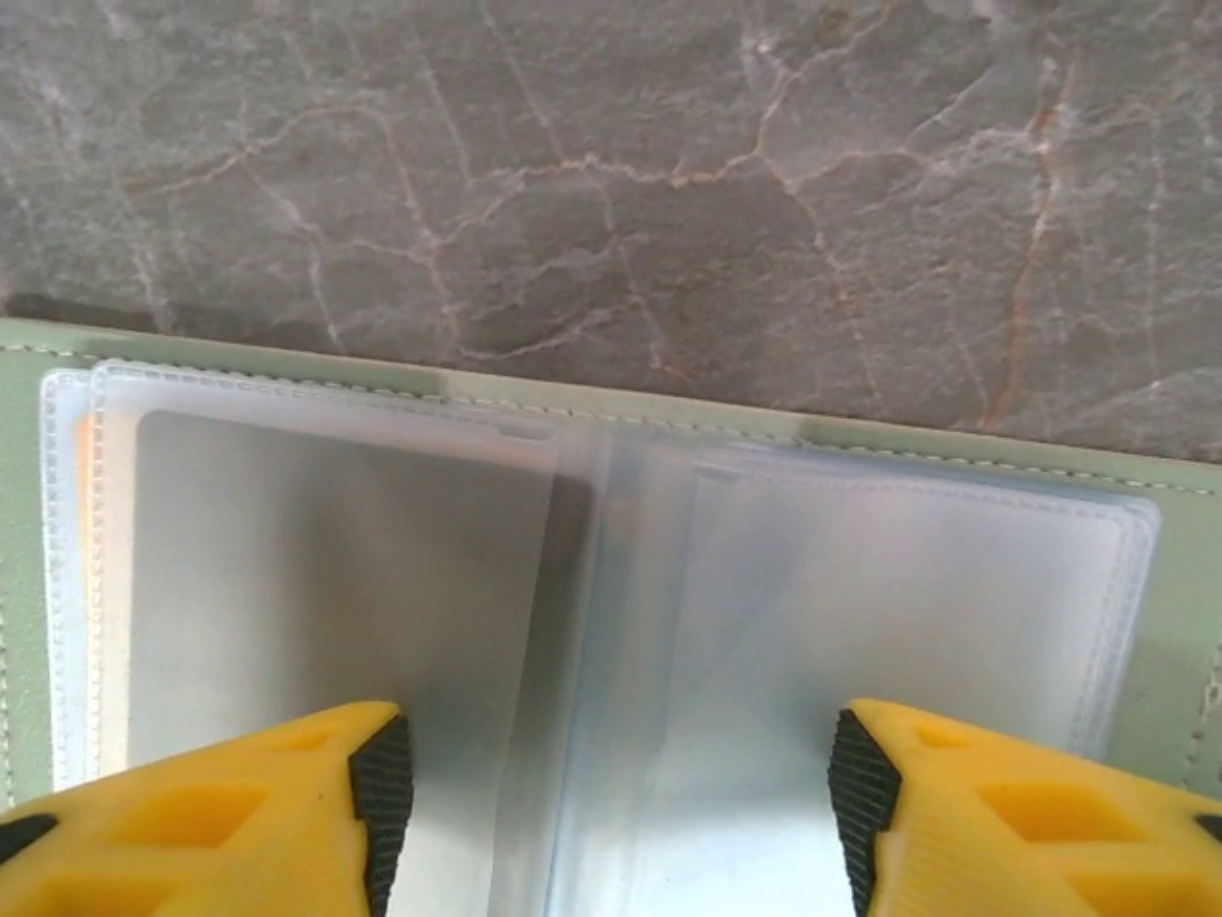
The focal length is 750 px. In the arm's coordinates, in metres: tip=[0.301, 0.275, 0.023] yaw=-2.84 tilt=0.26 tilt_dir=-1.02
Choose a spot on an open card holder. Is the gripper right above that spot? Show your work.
Open card holder: at (571, 390)
Where the gripper would land: (621, 731)
Error right in the picture ≈ -0.007 m
Error up in the picture ≈ 0.043 m
Picture right, in the arm's axes = (cos(yaw), sin(yaw)) = (cos(-2.84), sin(-2.84)) = (-0.955, -0.297)
Picture up, in the arm's axes = (-sin(yaw), cos(yaw)) = (0.297, -0.955)
Move = error right × picture right + error up × picture up = -0.007 × (-0.955, -0.297) + 0.043 × (0.297, -0.955) = (0.019, -0.039) m
Target = tip + move = (0.301, 0.275) + (0.019, -0.039) = (0.320, 0.236) m
Length of the move = √(0.019² + (-0.039)²) = 0.043 m
Lined up (within 0.02 m)? 0.043 ≥ 0.02, so no
